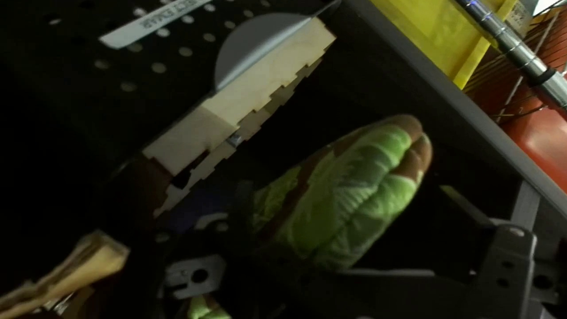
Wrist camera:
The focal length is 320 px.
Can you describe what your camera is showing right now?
A leafy green vegetable with brownish-red edges sits in a dark space among black gripper or frame parts, with a pale jagged-edged piece, a black perforated panel and a bright yellow object nearby.

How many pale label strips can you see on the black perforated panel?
One

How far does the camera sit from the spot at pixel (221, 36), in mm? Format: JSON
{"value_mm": 218}

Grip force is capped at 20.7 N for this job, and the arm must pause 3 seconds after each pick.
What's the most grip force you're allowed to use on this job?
20.7 N

